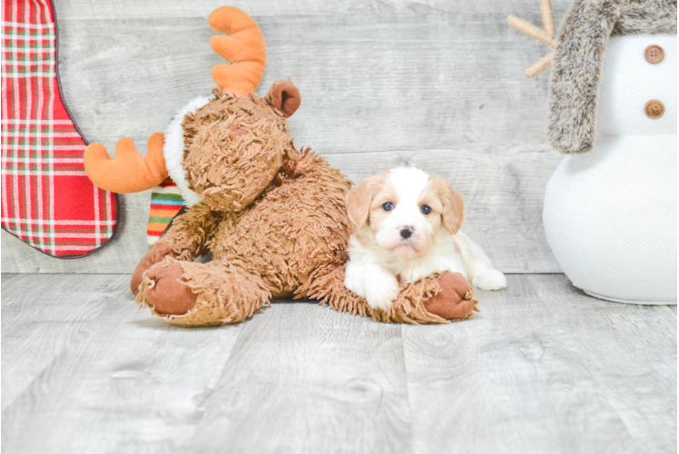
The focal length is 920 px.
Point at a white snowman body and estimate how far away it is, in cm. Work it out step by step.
Pixel: (623, 183)
Edge pixels: (608, 298), (643, 34)
Apparent size = sqrt((643 - 608)^2 + (298 - 34)^2) = 266 px
Actual size: about 31.4 cm
Depth = focal length * actual size / apparent size = 920 * 31.4 / 266 = 108.6 cm
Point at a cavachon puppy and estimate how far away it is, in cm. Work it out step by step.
Pixel: (409, 236)
Edge pixels: (349, 218), (504, 276)
Apparent size = sqrt((504 - 349)^2 + (276 - 218)^2) = 165 px
Actual size: about 19.3 cm
Depth = focal length * actual size / apparent size = 920 * 19.3 / 165 = 107.6 cm
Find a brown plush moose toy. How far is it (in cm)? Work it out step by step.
Pixel: (251, 205)
Edge pixels: (170, 123), (412, 322)
Apparent size = sqrt((412 - 170)^2 + (322 - 123)^2) = 313 px
Actual size: about 38.4 cm
Depth = focal length * actual size / apparent size = 920 * 38.4 / 313 = 112.9 cm
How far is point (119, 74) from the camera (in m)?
1.262
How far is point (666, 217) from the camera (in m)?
1.067
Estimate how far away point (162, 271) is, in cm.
102.6
